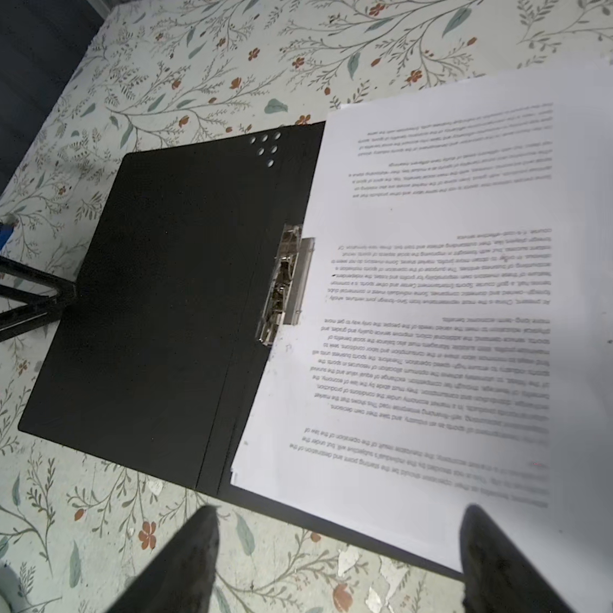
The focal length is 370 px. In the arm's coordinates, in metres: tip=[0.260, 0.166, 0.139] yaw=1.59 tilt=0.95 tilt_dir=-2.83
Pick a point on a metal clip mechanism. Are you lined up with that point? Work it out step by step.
Metal clip mechanism: at (280, 310)
Where the gripper would land, going straight down: (422, 508)
Gap right in the picture: about -0.096 m
Gap up in the picture: about 0.127 m
Picture right, in the arm's axes = (cos(yaw), sin(yaw)) = (cos(1.59), sin(1.59)) = (-0.019, 1.000)
Picture up, in the arm's axes = (-sin(yaw), cos(yaw)) = (-1.000, -0.019)
Move = gap right * picture right + gap up * picture up = -0.096 * (-0.019, 1.000) + 0.127 * (-1.000, -0.019) = (-0.125, -0.098) m
Goal = tip + move = (0.260, 0.166) + (-0.125, -0.098) = (0.135, 0.068) m
Distance to move = sqrt((-0.125)^2 + (-0.098)^2) = 0.159 m
Lined up (within 0.02 m)? 0.159 >= 0.02, so no
